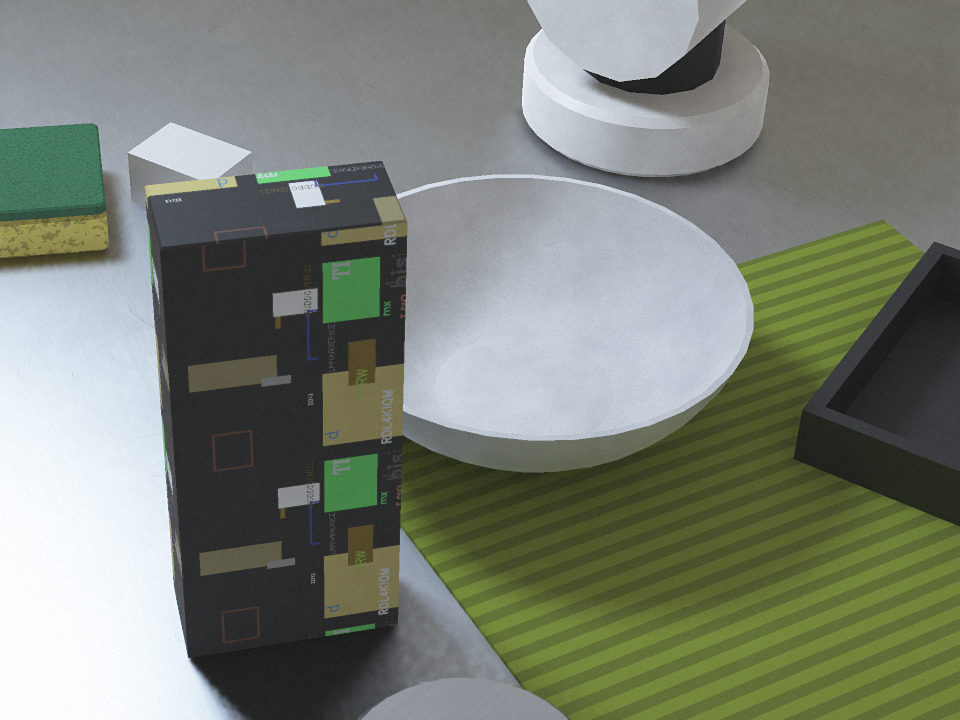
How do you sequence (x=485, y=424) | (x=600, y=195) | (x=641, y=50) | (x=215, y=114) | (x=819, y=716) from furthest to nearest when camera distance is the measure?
1. (x=215, y=114)
2. (x=641, y=50)
3. (x=600, y=195)
4. (x=485, y=424)
5. (x=819, y=716)

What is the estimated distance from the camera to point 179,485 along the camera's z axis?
0.689 metres

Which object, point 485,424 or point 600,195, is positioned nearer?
point 485,424

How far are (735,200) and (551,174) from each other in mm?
94

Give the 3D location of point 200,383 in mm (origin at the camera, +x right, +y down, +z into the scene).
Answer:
(-93, 8, 664)

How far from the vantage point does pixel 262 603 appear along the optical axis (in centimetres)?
73.4

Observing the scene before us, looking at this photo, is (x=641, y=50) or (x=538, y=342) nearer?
(x=538, y=342)

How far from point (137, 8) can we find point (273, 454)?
0.513m

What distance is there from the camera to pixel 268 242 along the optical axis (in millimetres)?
636

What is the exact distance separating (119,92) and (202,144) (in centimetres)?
11.2

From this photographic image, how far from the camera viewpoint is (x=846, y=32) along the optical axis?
45.07 inches

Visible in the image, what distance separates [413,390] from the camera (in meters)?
0.860

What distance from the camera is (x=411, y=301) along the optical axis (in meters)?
0.890

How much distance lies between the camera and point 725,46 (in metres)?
1.054

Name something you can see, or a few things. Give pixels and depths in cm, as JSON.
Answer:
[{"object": "box", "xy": [281, 400], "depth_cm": 67.7}]

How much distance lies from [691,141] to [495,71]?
14.2 centimetres

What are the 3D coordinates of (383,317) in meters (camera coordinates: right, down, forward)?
(-0.032, -0.014, 0.667)

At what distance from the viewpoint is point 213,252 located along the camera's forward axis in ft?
2.078
